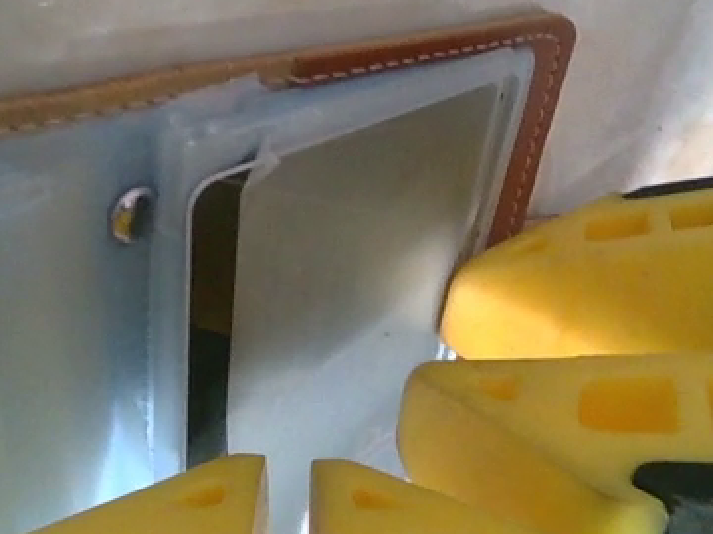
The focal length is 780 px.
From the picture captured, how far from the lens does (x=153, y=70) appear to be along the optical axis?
0.081 meters

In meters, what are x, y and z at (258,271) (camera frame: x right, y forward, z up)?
(-0.012, 0.097, -0.001)

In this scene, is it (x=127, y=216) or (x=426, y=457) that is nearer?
(x=127, y=216)

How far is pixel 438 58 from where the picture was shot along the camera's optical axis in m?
0.107

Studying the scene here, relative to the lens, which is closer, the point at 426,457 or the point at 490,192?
the point at 426,457

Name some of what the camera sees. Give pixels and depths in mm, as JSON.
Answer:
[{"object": "grey credit card", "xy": [357, 244], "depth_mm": 111}]

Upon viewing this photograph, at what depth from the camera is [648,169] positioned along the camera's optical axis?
183 mm

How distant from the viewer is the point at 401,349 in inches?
5.30

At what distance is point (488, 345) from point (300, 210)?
0.171 ft

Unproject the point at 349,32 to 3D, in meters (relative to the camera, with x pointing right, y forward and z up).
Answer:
(-0.001, 0.097, 0.030)

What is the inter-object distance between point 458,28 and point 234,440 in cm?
6.6

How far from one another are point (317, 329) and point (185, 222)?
1.34 inches

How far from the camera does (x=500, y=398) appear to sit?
95 millimetres

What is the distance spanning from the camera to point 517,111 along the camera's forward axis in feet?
0.416

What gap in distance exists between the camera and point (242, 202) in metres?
0.089

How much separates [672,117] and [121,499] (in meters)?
0.148

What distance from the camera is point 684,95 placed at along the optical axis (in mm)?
176

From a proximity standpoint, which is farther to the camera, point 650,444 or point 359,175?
point 359,175
